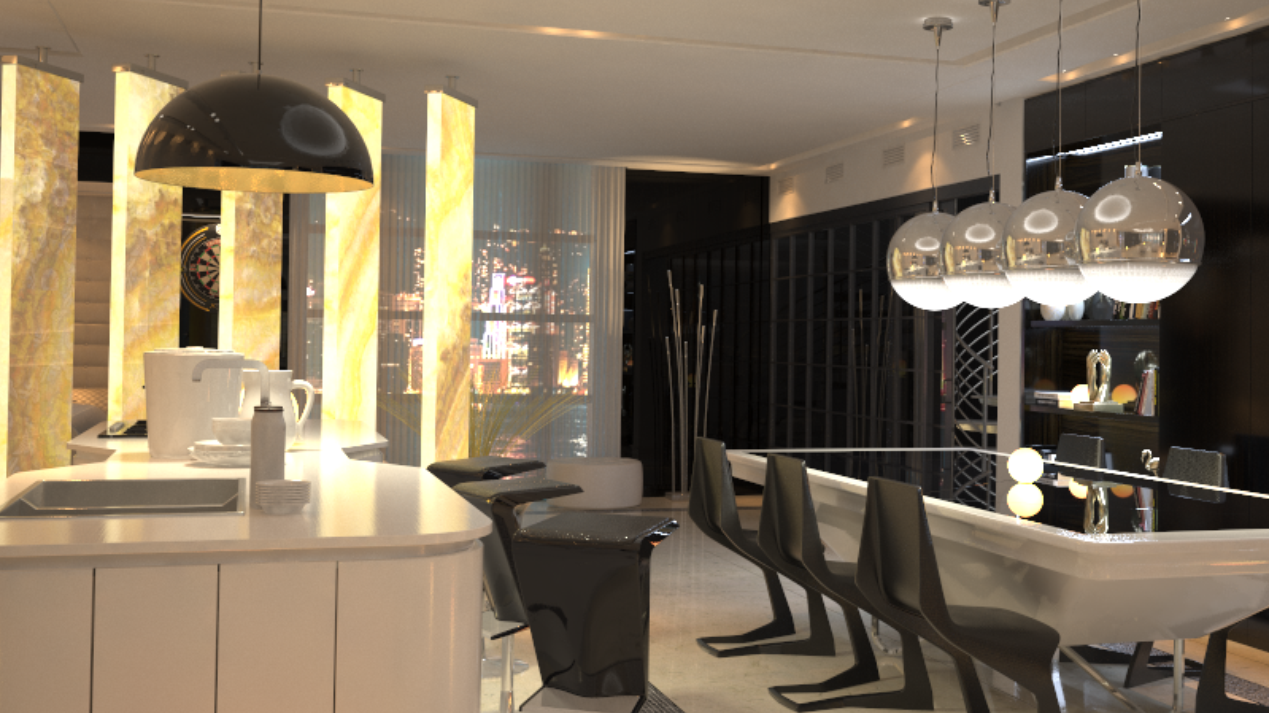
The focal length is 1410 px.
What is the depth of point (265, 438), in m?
3.065
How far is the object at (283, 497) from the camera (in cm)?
292.5
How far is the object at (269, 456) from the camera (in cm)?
299.8
